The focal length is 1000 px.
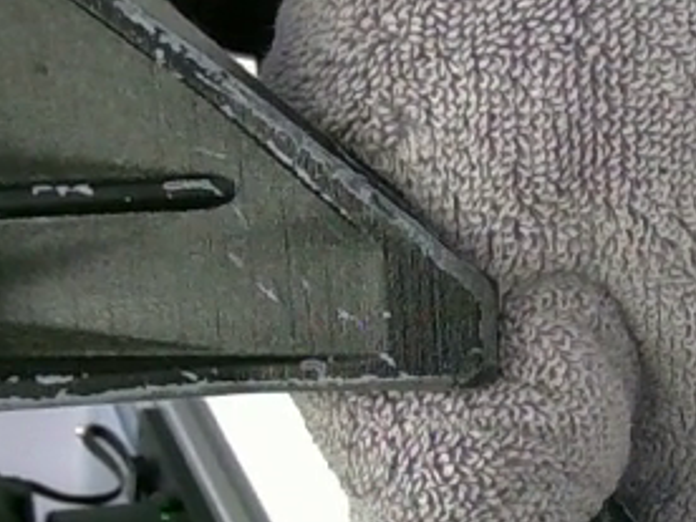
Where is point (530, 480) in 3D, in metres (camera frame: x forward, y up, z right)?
(0.114, -0.026, 0.021)

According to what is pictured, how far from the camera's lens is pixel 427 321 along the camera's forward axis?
0.380 ft

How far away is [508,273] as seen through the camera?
120 mm

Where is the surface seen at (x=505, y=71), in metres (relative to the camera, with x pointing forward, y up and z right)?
(0.118, 0.022, 0.019)

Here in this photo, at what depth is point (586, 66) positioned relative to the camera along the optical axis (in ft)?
0.383

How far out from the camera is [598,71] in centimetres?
11.7

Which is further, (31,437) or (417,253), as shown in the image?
(31,437)

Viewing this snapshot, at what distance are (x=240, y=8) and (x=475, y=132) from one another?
0.395 ft

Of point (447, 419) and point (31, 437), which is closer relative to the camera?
point (447, 419)

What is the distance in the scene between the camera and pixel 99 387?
0.127 m

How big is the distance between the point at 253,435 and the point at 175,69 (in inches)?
13.22

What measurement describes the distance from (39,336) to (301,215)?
0.131 ft

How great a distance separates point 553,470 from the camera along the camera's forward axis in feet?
0.374

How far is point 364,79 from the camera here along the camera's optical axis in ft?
0.408

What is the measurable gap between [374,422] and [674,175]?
1.88 inches

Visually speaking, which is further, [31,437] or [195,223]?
[31,437]

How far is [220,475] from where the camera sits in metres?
0.474

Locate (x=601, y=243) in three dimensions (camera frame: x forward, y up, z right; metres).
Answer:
(0.120, 0.002, 0.031)

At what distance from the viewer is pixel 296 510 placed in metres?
0.391

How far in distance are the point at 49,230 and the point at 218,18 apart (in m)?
0.099
